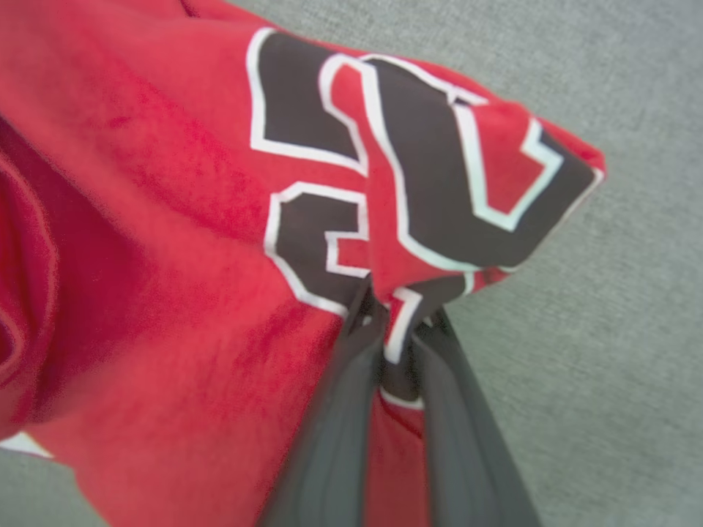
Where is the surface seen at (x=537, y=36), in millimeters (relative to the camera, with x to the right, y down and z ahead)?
(65, -80, 117)

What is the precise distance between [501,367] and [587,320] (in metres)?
0.034

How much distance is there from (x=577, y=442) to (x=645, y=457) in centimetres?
2.8

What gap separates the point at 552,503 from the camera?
119mm

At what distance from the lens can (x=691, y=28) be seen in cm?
11.7

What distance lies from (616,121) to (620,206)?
30 mm

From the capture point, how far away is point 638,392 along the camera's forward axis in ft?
0.380

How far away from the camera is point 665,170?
0.376ft

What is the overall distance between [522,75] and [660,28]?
0.061m

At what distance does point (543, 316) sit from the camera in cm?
11.6

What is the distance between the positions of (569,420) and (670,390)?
40mm

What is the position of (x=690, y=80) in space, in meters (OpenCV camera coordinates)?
(0.126, -0.068, 0.116)

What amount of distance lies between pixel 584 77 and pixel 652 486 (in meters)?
0.152

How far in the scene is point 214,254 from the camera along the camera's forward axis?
0.344 ft

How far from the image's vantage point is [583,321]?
115 millimetres

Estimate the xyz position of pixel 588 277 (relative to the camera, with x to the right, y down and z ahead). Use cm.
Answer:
(8.1, 0.5, 11.5)

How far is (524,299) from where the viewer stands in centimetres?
11.6

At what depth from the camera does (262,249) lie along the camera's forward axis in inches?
4.05
